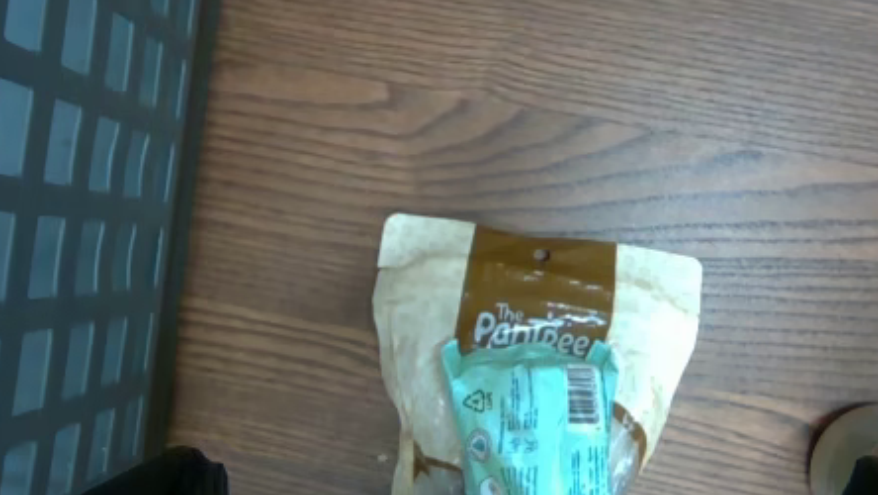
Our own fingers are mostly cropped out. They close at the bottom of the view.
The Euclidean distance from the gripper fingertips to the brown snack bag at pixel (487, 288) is 20 cm.
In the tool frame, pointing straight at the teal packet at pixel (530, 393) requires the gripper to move down.
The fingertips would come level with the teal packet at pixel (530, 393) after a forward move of 14 cm.
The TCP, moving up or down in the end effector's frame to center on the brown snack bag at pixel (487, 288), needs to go 7 cm down.
